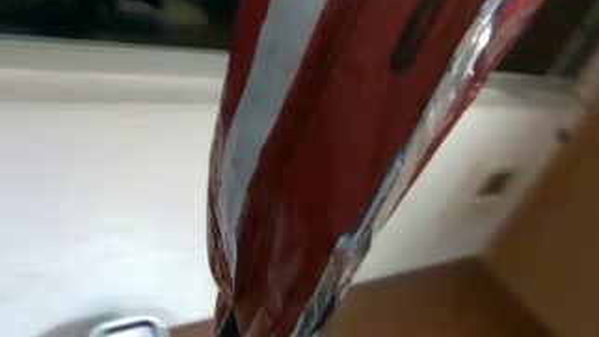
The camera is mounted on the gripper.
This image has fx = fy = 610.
depth reading for the spot at pixel <183, 13>	55.4 centimeters
range to the spot at pixel <506, 270>	122.8 centimeters
the spot at pixel <570, 254>/the spot at pixel <41, 97> closer to camera	the spot at pixel <41, 97>
